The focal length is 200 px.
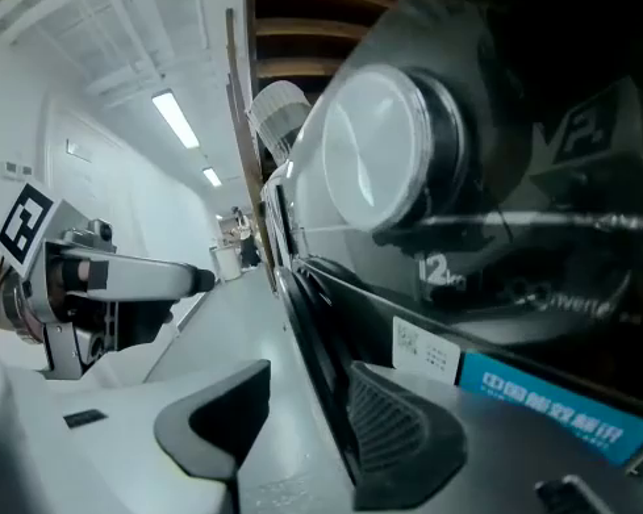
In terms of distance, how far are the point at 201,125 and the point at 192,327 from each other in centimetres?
263.0

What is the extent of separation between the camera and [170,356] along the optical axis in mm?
1336

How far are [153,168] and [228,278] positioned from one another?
2495 mm

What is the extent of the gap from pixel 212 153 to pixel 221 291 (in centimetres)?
244.4

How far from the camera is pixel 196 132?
7.504 feet

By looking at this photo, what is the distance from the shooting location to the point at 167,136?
209.1 cm

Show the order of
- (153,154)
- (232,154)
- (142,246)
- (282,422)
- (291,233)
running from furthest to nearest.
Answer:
(232,154), (153,154), (142,246), (282,422), (291,233)

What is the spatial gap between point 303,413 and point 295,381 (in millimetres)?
215

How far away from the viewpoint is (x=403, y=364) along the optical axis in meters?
0.110

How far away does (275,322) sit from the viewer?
166.2 cm

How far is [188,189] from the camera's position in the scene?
10.566 feet

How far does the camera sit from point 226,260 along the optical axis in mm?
3870

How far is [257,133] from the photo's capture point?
1.310m

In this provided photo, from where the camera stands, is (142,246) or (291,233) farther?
(142,246)

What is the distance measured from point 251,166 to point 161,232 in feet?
4.537

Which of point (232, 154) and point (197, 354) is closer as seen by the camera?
point (197, 354)

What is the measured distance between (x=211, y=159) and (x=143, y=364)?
3.491 metres

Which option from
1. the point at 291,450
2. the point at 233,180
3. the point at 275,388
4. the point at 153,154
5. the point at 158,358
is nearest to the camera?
the point at 291,450

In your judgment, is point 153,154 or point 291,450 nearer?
point 291,450

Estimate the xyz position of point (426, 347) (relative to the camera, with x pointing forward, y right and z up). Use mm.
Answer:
(79, 48, -41)

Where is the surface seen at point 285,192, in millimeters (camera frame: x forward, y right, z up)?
(313, -57, 105)

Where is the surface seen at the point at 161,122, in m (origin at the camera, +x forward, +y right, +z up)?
(1.789, -1.966, 1.698)

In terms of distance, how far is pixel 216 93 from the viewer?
174.8 centimetres
